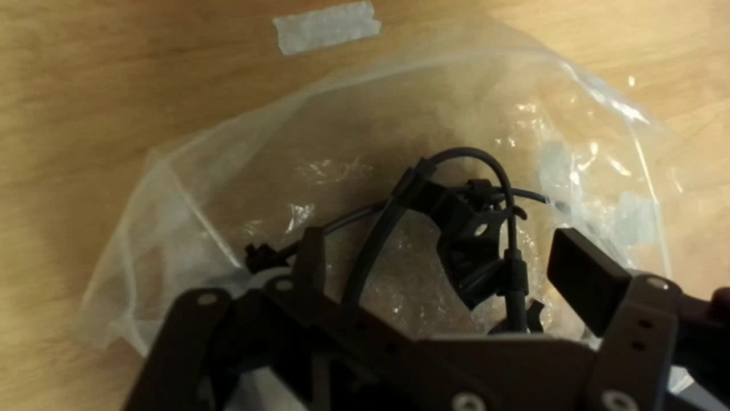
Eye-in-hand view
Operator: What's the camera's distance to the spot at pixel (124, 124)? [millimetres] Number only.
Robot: 153
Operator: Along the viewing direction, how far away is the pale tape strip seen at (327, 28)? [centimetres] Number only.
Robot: 17.4
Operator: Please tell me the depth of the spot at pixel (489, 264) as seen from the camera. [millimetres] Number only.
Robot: 183
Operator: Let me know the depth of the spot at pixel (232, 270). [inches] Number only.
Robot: 7.0
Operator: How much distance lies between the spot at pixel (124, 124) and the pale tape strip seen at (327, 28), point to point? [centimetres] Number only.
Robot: 8.7
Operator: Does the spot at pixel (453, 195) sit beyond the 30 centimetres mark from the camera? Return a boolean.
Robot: False
